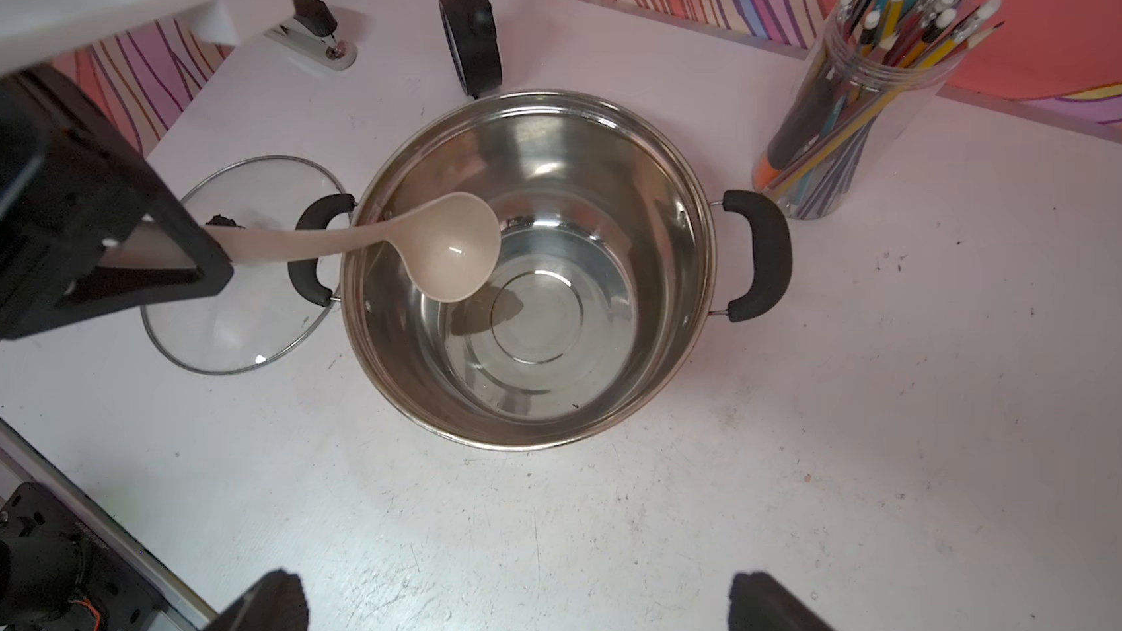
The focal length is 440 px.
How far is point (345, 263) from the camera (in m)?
0.330
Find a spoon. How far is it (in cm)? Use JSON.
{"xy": [447, 235], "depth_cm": 38.5}
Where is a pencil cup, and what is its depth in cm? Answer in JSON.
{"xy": [857, 100], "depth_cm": 30.5}
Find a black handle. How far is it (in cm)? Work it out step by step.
Location: (773, 249)
Edge pixels: (755, 193), (760, 314)
Apparent span = √((760 - 755)² + (314 - 193)²) = 121 px
Real span ≈ 7.5 cm
Depth = focal length · real span / apparent span = 440 · 7.5 / 121 = 27.3 cm
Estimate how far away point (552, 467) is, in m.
0.381
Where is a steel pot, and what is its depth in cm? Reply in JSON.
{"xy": [522, 367], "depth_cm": 41.6}
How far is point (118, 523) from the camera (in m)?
0.426
